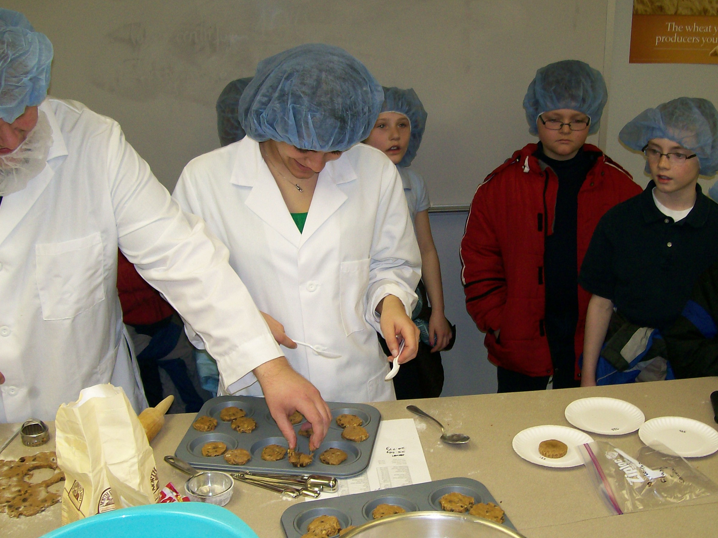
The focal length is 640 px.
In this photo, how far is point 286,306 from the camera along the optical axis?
6.09 ft

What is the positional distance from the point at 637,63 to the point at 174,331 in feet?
8.39

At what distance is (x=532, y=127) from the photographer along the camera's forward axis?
2856mm

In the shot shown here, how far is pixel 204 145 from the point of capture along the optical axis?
3137mm

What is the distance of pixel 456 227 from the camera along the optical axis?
334cm

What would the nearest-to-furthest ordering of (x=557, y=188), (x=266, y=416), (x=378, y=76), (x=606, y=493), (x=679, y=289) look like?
(x=606, y=493), (x=266, y=416), (x=679, y=289), (x=557, y=188), (x=378, y=76)

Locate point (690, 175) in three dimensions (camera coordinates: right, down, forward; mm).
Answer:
(1153, -326, 2192)

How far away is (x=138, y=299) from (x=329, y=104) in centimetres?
133

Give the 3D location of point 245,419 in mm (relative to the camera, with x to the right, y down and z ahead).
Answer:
(-272, 363, 1543)

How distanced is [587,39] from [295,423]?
2.53 m

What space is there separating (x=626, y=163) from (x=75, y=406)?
119 inches

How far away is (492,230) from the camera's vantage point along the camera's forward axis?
2.75 m

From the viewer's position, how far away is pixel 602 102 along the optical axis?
2.66m

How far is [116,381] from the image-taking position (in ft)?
6.18

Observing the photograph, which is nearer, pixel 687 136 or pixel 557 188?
pixel 687 136

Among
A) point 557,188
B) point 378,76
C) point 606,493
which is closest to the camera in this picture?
point 606,493

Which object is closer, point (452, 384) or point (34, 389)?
point (34, 389)

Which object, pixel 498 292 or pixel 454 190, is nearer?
pixel 498 292

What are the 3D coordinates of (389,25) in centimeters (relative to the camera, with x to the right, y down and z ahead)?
(15, -114, 305)

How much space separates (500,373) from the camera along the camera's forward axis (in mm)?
2884

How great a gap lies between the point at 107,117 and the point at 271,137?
44 cm

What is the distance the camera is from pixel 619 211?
7.49ft

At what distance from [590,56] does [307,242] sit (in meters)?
2.08
